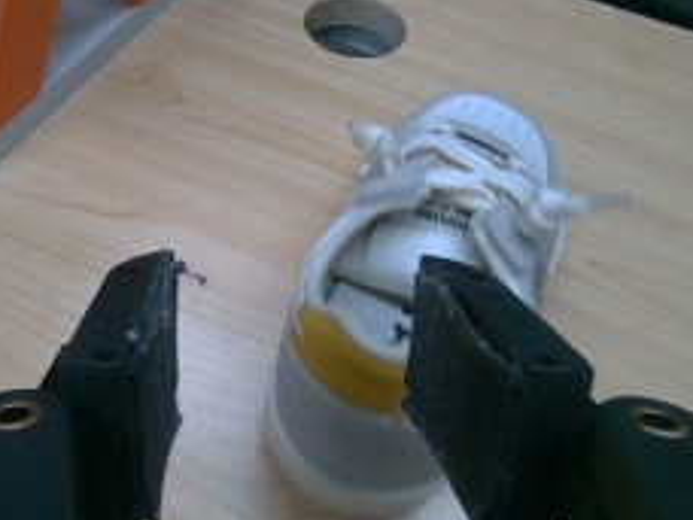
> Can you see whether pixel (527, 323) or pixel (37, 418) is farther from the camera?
Pixel (527, 323)
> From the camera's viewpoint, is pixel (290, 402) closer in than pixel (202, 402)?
Yes
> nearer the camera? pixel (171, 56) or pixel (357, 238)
Pixel (357, 238)
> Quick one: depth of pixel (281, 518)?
0.186 meters
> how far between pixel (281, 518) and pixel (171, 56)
0.208 meters
